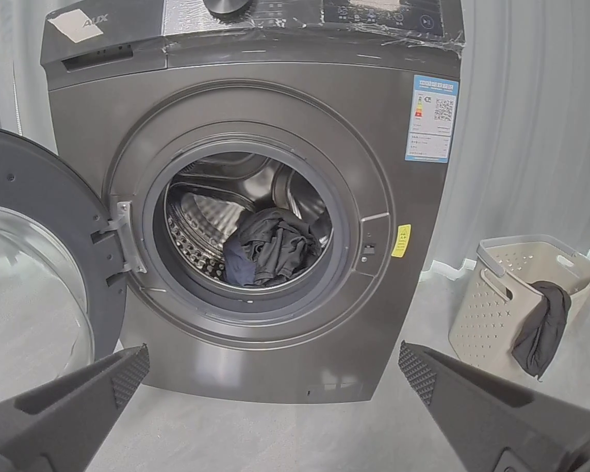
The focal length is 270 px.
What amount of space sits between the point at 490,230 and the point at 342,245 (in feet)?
3.522

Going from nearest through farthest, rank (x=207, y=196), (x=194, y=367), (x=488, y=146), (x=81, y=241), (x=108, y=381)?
1. (x=108, y=381)
2. (x=81, y=241)
3. (x=194, y=367)
4. (x=207, y=196)
5. (x=488, y=146)

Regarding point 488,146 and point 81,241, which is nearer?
point 81,241

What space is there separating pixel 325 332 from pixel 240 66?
0.447m

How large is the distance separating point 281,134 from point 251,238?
298mm

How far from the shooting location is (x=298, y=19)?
0.245 m

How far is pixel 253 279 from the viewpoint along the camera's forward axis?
0.546 m

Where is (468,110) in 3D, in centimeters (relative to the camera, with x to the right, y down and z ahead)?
(62.2, -42.8, 80.3)

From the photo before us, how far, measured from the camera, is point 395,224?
38.3 cm

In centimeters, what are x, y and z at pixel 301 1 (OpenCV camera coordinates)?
(1.3, -26.3, 23.8)

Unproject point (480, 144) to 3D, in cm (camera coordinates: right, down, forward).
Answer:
(73.0, -33.9, 89.8)

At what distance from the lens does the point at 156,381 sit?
585 mm

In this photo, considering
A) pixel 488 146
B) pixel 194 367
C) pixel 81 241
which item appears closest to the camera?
pixel 81 241

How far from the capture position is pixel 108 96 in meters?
0.279

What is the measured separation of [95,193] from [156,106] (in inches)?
6.24

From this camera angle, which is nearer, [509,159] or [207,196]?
[207,196]

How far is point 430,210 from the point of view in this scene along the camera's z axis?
37.4 centimetres

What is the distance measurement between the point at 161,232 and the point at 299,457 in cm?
56.3

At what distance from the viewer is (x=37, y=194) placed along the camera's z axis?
0.232 m

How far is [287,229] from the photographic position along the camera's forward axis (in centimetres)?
60.4

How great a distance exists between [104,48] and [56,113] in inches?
5.39

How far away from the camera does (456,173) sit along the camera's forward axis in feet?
3.036
